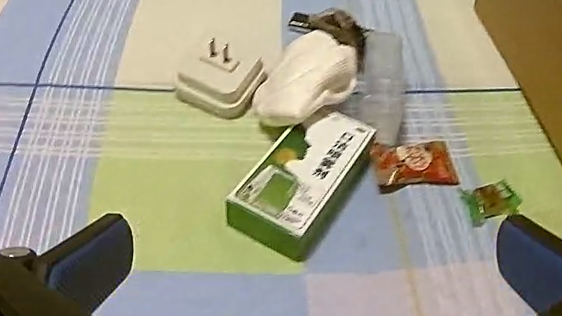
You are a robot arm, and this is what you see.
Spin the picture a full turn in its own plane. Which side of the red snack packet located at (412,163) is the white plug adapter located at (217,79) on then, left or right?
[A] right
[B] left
B
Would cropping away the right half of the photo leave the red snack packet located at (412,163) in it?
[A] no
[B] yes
A
